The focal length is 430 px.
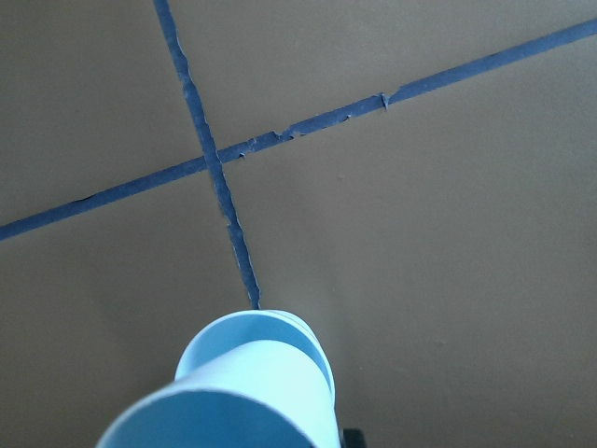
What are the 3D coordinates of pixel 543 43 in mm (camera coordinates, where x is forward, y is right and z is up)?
(284, 161, 118)

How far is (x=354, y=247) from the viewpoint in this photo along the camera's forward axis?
0.28 metres

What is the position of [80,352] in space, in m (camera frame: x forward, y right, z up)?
(0.296, -0.151, -0.089)

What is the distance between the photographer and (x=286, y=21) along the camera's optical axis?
0.30 m

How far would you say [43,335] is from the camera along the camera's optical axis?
299mm

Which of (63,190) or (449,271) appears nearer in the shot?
(449,271)

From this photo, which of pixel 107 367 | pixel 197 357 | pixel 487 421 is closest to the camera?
pixel 197 357

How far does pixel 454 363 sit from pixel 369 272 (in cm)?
7.8

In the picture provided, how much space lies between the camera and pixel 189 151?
29.9 centimetres

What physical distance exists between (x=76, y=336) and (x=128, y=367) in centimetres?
4.2

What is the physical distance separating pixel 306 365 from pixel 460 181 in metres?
0.17

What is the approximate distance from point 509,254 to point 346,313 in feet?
0.36

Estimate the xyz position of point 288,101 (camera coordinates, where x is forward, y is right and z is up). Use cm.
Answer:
(29.6, -0.8, 8.3)

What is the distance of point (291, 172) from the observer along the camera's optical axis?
0.29 metres

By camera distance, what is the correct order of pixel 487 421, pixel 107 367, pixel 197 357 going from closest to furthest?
pixel 197 357 → pixel 487 421 → pixel 107 367

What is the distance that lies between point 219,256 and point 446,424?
18.2 cm

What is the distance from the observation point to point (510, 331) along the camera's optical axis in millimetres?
274

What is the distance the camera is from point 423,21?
0.29 meters

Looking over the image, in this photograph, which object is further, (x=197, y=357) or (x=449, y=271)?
(x=449, y=271)

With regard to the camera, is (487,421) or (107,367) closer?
(487,421)

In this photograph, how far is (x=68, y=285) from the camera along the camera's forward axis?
0.30 m

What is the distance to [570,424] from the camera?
0.27 metres
